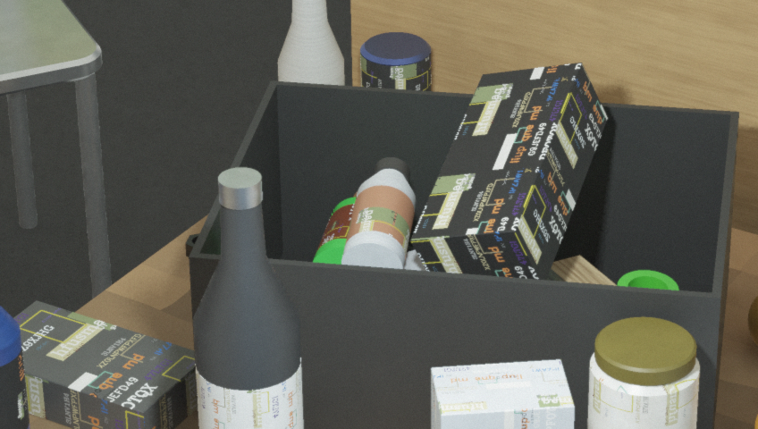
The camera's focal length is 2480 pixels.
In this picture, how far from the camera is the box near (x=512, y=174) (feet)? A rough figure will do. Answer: It's 6 feet away.
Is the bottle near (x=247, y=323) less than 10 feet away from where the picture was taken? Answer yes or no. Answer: yes
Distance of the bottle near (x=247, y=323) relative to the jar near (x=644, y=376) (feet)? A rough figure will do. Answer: They're about 1 foot apart.
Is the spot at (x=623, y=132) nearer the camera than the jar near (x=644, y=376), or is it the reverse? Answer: It's the jar near (x=644, y=376).
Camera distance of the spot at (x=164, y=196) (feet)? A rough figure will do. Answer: It's about 13 feet away.
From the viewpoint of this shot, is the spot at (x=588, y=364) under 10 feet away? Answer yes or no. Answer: yes
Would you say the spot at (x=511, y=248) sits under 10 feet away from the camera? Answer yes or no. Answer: yes
